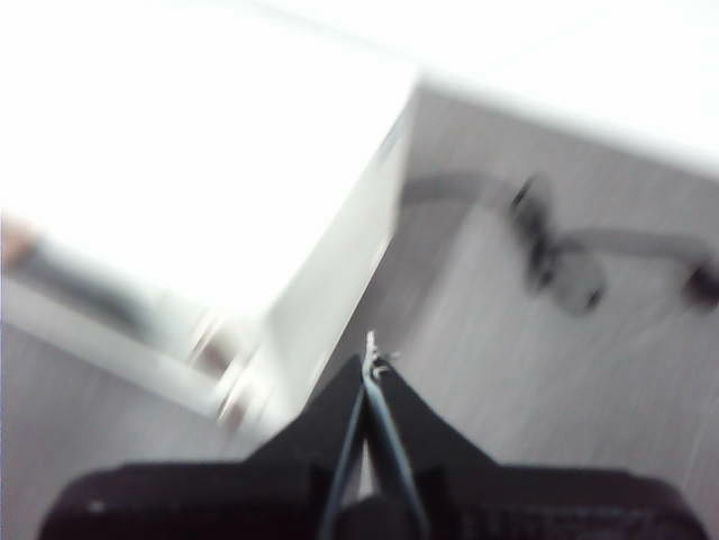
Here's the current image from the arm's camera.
**Question:** Of the two, the point at (590, 439) and the point at (296, 98), which is closest to the camera?
**Answer:** The point at (296, 98)

**Question:** From the camera's viewpoint, is the point at (75, 226) closer in than the point at (702, 167)? Reply YES or NO.
**Answer:** YES

**Question:** Which one is more distant from the lens: the point at (684, 21) or the point at (330, 320)?
**Answer:** The point at (684, 21)

**Question:** What depth would a depth sensor at the camera report for the point at (81, 146)?
**Answer:** 29.2 cm

**Question:** How much is the distance from the point at (330, 320) to the point at (81, 146)?
**Answer:** 19.3 cm

